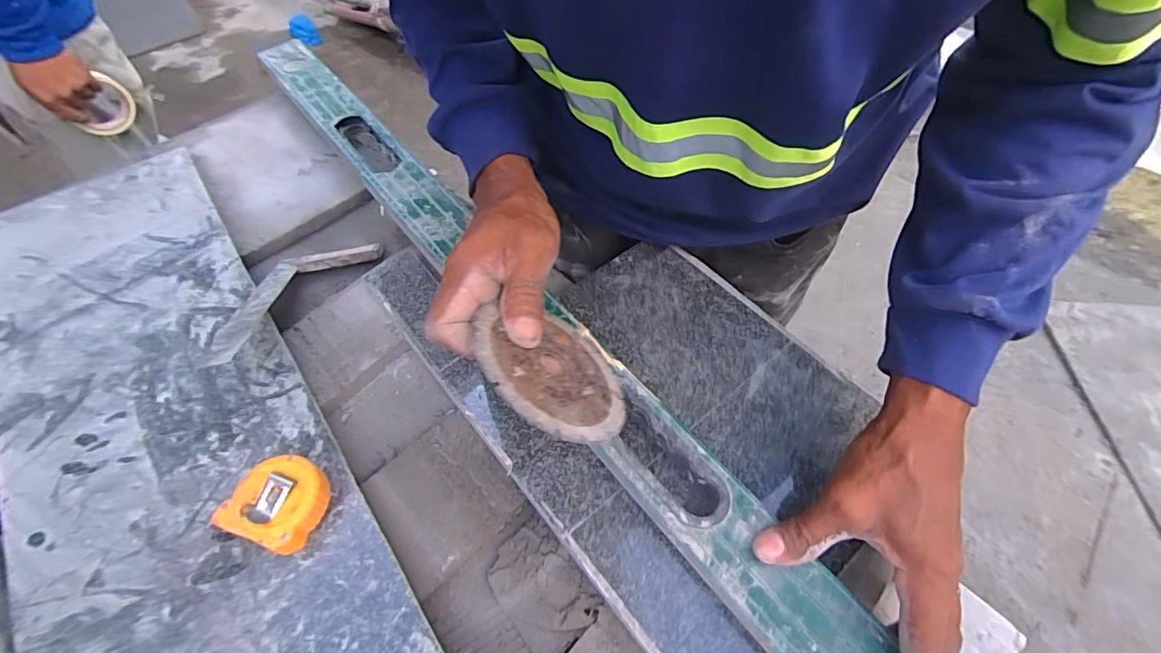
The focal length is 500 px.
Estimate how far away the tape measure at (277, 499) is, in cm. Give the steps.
Edge pixels: (302, 456), (257, 545)
True span ≈ 6.9 cm
Apparent span = √((302 − 257)² + (545 − 456)²) = 100 px
Distance = focal length × true span ÷ apparent span = 500 × 6.9 ÷ 100 = 34.5 cm
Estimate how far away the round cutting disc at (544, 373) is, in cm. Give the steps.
Edge pixels: (483, 305), (615, 437)
True span ≈ 11.0 cm
Apparent span = √((615 − 483)² + (437 − 305)²) = 187 px
Distance = focal length × true span ÷ apparent span = 500 × 11.0 ÷ 187 = 29.4 cm
